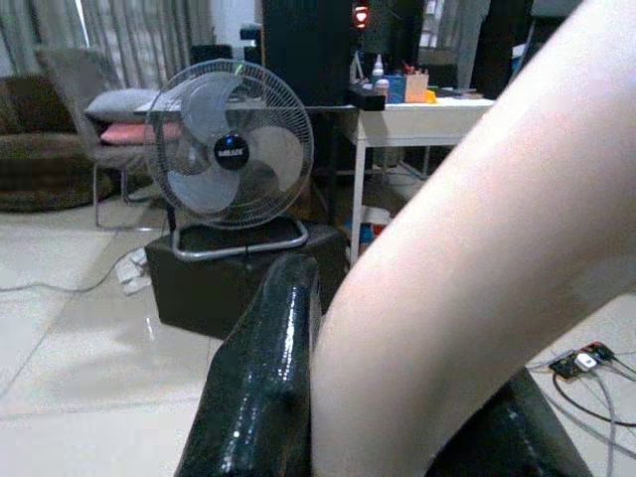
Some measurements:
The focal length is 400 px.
**what is distance of point x=172, y=144 to the camera
Answer in inches. Use a full sentence.**
Measured from the camera, point x=172, y=144 is 38.8 in away.

**Work out how far point x=263, y=194 is from the camera's viewpoint. Answer in inches. Use a full sentence.**
Point x=263, y=194 sits 41.6 in from the camera.

**What's the z-distance of point x=39, y=349 from the camera, in inches? Use a full sentence.**
The range from the camera to point x=39, y=349 is 44.5 in.

**Pick the nearer of point x=600, y=353 and point x=596, y=307. Use a full sentence.**
Point x=600, y=353 and point x=596, y=307 differ in depth, and the closer of them is point x=596, y=307.

